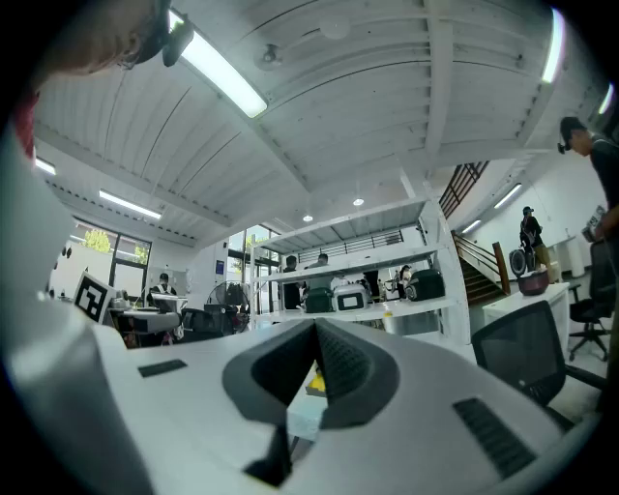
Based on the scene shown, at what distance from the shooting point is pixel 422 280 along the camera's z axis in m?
1.075

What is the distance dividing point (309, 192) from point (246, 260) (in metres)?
4.442

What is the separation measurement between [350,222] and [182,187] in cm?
269.2

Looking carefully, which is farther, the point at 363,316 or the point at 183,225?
the point at 183,225

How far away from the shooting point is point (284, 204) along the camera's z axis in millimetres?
2416

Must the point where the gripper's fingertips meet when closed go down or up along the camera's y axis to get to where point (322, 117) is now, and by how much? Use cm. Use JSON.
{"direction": "up", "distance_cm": 144.2}

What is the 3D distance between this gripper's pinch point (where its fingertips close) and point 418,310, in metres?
1.150

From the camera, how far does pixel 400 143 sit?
1.576 m

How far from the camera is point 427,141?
1446mm

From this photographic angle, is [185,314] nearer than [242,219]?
Yes

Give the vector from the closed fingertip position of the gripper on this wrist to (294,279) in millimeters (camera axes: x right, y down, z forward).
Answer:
(-250, 419, 1826)

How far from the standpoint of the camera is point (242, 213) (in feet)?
9.336

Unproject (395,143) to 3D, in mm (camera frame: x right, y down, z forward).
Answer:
(1104, -1377, 1586)

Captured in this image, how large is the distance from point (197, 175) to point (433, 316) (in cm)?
568.0

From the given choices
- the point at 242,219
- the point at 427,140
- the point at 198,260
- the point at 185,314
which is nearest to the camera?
the point at 185,314

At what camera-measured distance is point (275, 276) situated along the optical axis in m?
1.461

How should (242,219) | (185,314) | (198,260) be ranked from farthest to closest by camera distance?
1. (198,260)
2. (242,219)
3. (185,314)

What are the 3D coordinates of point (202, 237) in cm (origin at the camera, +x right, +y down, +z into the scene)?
(-317.8, -22.4, 359.1)

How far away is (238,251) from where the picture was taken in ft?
17.263

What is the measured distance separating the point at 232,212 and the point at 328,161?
7.073 feet

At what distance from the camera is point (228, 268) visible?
4.730 m

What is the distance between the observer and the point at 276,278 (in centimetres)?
145.4

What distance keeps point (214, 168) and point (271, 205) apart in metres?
1.114

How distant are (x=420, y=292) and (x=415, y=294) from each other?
0.045 m

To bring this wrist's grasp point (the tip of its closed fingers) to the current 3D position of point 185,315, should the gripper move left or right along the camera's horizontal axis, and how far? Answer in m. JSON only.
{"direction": "left", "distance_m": 1.013}

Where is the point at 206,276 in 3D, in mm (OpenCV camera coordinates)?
(-3304, 986, 3863)

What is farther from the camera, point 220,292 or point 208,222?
point 220,292
